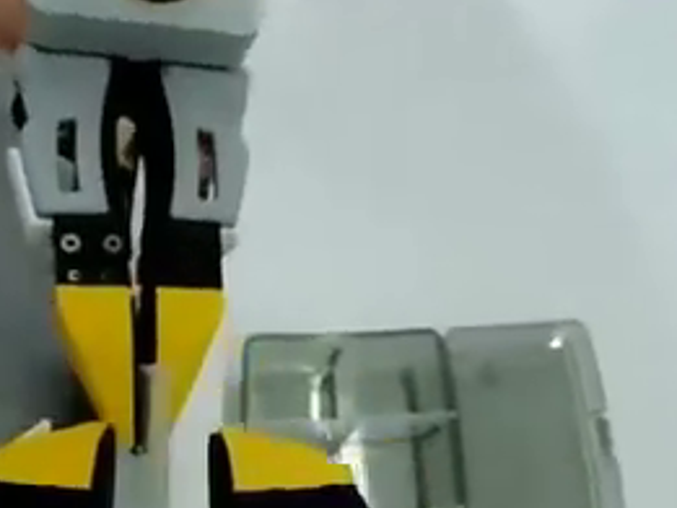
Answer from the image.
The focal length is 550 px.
how far away is the box seen at [444, 434] from the camera in this shot
=> About 12 inches
Does the gap between the lens and the spot at [450, 11] exceed 20 inches? Yes or no?
=> Yes
What distance is the spot at [304, 384] from the camera at?
=> About 13 inches
Give me the range from the camera to the spot at [328, 120].
=> About 19 inches
Give me the difference in range between the spot at [608, 317] and the spot at [385, 493], the first being farther.
=> About 4 inches
Give the depth of the spot at [250, 128] relative to the camera.
=> About 18 inches
